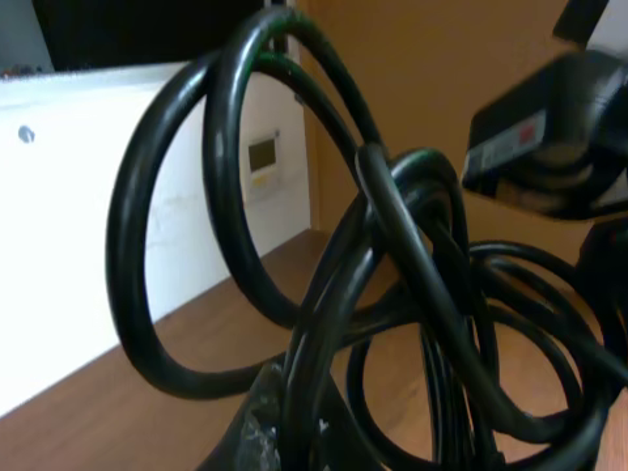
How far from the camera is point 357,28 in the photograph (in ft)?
2.70

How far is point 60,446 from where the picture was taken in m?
0.48

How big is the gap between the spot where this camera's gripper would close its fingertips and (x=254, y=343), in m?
0.58

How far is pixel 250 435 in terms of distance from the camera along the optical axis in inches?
2.48

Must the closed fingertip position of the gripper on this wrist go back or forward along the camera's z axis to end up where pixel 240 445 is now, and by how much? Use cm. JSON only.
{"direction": "back", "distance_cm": 3.5}

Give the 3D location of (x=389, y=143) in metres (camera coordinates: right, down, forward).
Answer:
(0.152, -0.187, 0.868)

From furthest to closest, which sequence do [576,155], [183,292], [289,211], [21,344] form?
[289,211] > [183,292] > [21,344] > [576,155]

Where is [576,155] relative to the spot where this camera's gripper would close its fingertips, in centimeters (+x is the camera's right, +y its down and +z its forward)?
(6.9, -5.4, 1.1)

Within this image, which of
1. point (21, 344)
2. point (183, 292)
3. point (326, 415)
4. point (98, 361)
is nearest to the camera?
point (326, 415)

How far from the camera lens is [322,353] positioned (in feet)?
0.25

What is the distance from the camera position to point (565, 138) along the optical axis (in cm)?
10.2

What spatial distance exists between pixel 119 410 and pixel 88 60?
47.2cm

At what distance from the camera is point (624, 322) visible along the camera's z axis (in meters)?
0.13

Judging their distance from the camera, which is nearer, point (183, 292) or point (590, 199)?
point (590, 199)

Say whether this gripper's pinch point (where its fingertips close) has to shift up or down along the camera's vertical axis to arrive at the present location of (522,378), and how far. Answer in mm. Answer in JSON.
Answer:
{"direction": "down", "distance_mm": 155}

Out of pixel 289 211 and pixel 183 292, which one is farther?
pixel 289 211

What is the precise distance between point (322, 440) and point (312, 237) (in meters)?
0.94

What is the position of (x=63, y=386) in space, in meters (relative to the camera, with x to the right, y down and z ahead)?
(-0.347, 0.209, 0.574)

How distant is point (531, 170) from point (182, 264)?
26.77 inches

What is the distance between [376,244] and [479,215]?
79.2cm

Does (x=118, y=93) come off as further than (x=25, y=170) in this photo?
Yes

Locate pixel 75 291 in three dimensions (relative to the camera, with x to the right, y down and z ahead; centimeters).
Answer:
(-32.9, 7.7, 57.4)

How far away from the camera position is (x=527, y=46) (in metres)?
0.68

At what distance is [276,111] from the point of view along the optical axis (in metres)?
0.85

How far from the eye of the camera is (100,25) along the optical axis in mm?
581

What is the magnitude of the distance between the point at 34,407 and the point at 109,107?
407 millimetres

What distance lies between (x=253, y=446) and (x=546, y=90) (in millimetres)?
103
